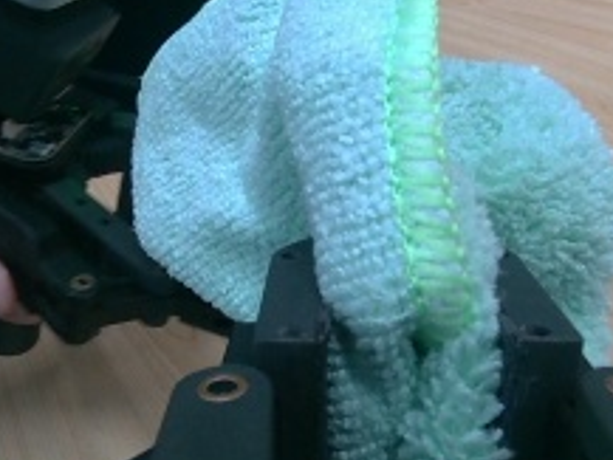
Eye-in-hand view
Seen from the camera, of the point at (x=473, y=4) and the point at (x=402, y=314) the further one is the point at (x=473, y=4).
The soft mint-green terry cloth seen at (x=377, y=184) sits 8.4 cm from the camera.
The z-distance from the camera to the point at (x=555, y=263) is 10.5 cm.
The point at (x=139, y=430) sits 24.1 cm from the camera.
In this image, the depth of the point at (x=591, y=227) is roughly 10.2 cm.
